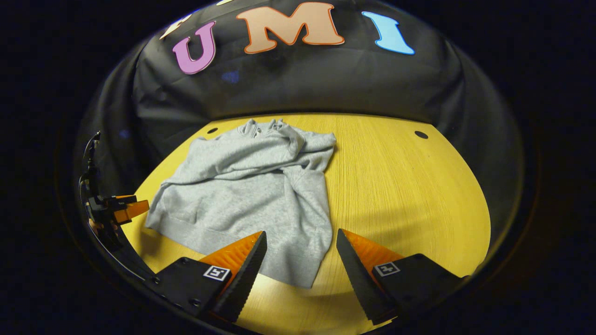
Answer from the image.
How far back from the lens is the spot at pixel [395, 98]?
44.5 cm.

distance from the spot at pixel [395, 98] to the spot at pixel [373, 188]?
48.5 cm.

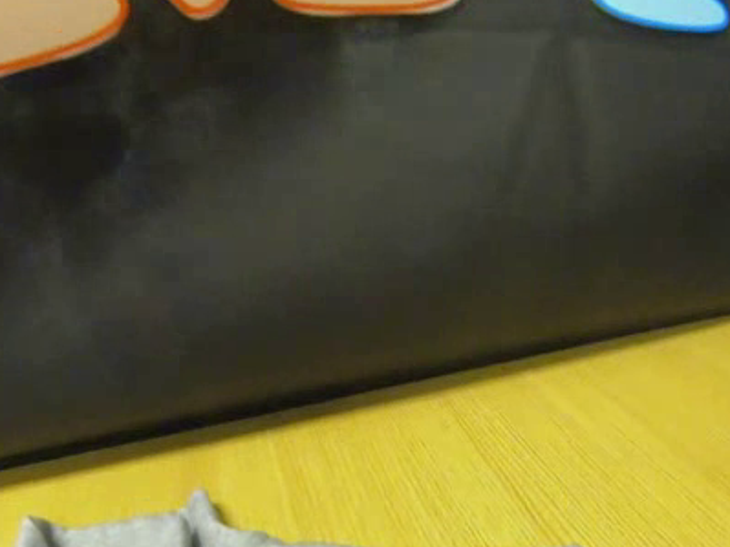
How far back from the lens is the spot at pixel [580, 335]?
49.2 cm.

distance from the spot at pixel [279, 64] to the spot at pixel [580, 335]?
35.3 cm.

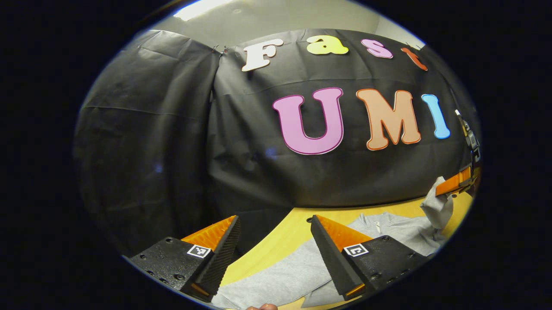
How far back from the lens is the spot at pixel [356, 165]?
53.7 cm.

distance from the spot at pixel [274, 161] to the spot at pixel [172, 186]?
48.6 cm.

